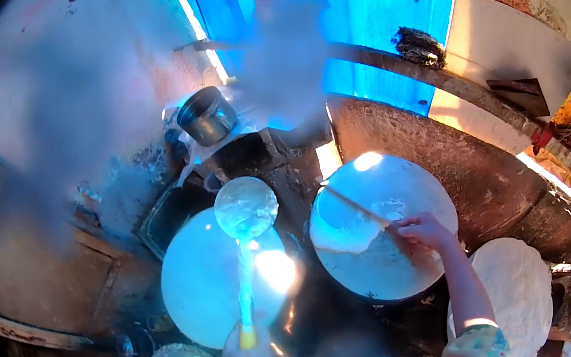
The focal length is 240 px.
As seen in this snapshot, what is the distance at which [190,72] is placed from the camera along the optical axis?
0.924 meters

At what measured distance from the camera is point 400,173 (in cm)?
55.8

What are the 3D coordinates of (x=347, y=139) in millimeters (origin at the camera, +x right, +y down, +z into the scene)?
(254, -166, 951)

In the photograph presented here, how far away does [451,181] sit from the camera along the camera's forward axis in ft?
2.287

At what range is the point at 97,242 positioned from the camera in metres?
0.779

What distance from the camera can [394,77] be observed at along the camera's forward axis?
586mm

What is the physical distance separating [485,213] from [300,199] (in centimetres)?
74.4

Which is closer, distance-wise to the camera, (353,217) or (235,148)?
(353,217)

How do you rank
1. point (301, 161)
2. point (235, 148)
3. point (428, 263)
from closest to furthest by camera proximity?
point (428, 263), point (235, 148), point (301, 161)

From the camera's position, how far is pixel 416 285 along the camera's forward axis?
42.0cm

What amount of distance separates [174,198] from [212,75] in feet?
1.954

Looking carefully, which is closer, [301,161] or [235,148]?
[235,148]

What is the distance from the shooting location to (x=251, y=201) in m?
0.387

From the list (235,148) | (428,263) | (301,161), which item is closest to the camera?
(428,263)

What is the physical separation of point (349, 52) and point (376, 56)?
0.077 metres

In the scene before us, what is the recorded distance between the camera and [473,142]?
1.708 feet

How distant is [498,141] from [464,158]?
0.142 meters

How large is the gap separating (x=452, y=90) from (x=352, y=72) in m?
0.325

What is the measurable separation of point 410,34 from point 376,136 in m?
0.456

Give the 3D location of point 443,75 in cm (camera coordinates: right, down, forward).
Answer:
(35.6, -25.5, 42.1)

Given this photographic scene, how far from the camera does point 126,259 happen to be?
0.952 metres

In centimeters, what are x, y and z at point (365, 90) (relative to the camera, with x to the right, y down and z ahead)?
(25.5, -29.6, 70.7)

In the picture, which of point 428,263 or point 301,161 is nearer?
point 428,263
